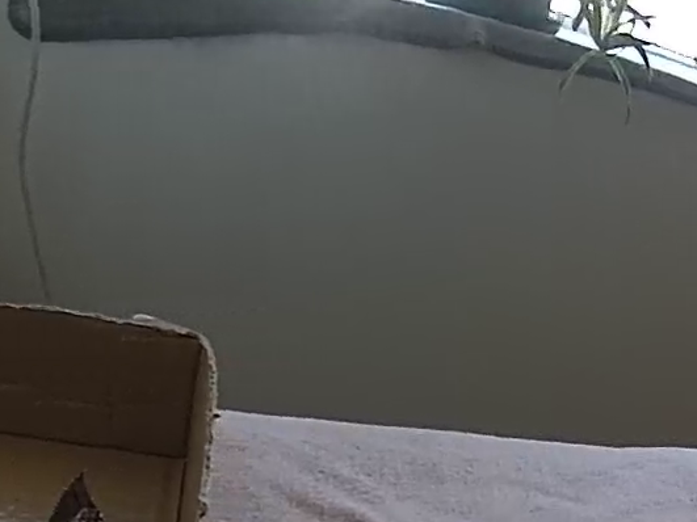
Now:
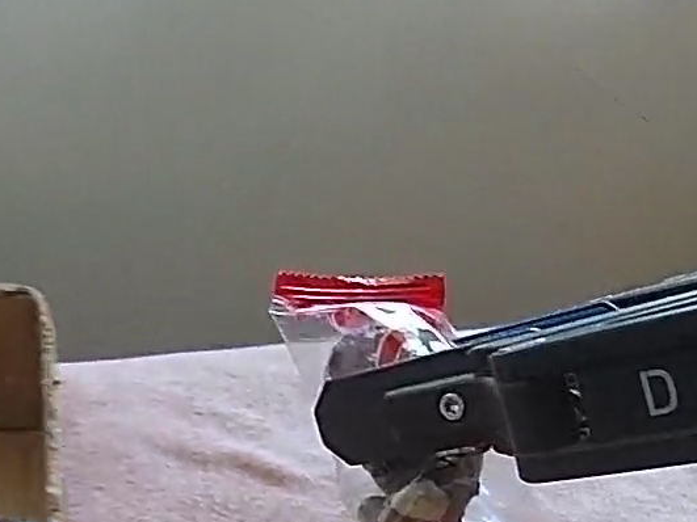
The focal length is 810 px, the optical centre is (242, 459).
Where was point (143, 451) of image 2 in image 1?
[269, 495]
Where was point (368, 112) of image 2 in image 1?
[511, 229]
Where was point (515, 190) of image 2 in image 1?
[637, 325]
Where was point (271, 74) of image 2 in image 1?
[427, 179]
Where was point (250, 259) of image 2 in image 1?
[381, 350]
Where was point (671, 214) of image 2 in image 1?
out of view
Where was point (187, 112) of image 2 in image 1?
[345, 202]
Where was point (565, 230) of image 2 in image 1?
[679, 369]
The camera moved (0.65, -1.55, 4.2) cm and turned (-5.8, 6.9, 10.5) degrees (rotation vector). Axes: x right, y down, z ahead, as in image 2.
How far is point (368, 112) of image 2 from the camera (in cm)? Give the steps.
Same point in image 1: (511, 229)
Lens distortion: too large to triangulate
Depth by eye: about 71.8 cm
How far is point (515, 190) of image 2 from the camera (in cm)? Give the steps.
Same point in image 1: (637, 325)
Lens distortion: too large to triangulate
Depth by eye: about 81.3 cm
